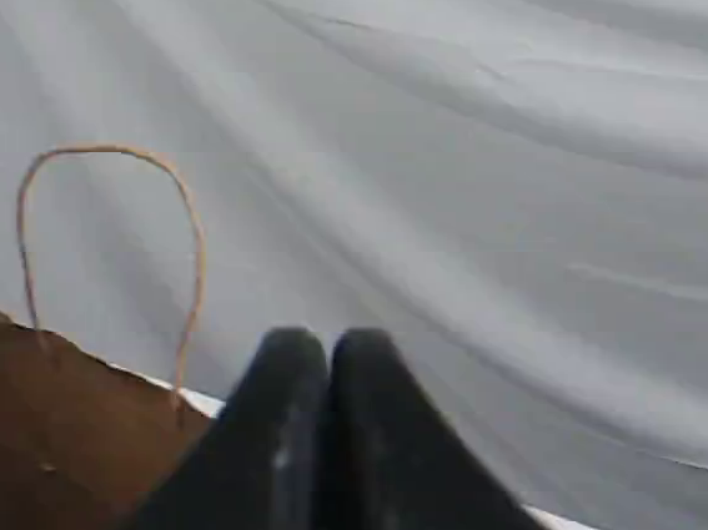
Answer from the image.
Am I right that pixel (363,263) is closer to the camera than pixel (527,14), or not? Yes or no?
No
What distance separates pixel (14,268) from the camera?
About 138 cm
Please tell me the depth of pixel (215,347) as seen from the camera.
About 135 cm
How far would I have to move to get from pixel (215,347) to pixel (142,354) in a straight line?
About 9 cm
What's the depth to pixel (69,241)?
About 131 cm
